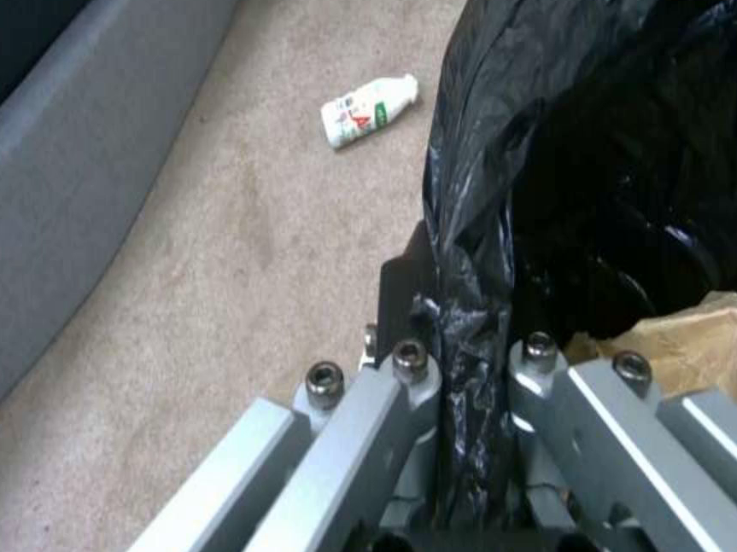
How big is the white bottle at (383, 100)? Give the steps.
True span: about 14.6 cm
Opposite edges: (325, 129), (417, 84)
Span in pixels = sqrt((417 - 325)^2 + (129 - 84)^2) = 102 px
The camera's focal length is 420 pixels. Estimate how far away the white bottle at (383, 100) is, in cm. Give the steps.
Depth = focal length * true span / span in pixels = 420 * 14.6 / 102 = 60.1 cm
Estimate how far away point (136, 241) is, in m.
0.611
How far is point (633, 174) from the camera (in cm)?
21.6
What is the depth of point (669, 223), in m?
0.232
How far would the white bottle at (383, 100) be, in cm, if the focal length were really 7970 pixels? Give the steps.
Depth = focal length * true span / span in pixels = 7970 * 14.6 / 102 = 1140.8 cm
